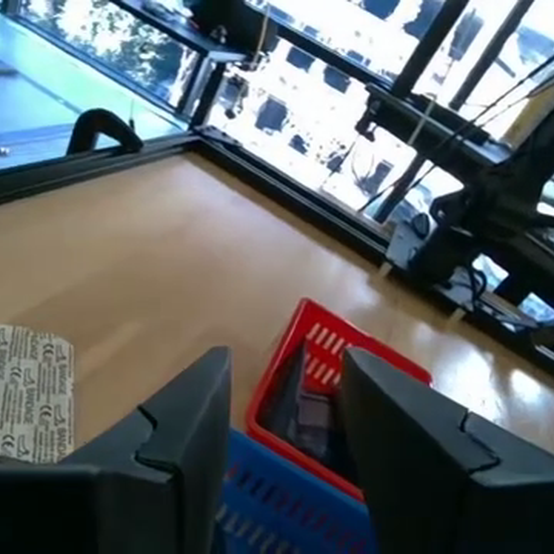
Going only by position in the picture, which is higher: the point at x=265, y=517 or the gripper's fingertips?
the gripper's fingertips
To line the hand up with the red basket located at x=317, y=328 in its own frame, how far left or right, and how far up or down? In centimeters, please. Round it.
right: 5 centimeters; down: 11 centimeters
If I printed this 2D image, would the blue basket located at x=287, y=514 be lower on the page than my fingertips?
yes
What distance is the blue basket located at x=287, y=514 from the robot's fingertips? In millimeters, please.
approximately 162 millimeters
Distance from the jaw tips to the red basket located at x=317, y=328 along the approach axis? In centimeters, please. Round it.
approximately 24 centimeters
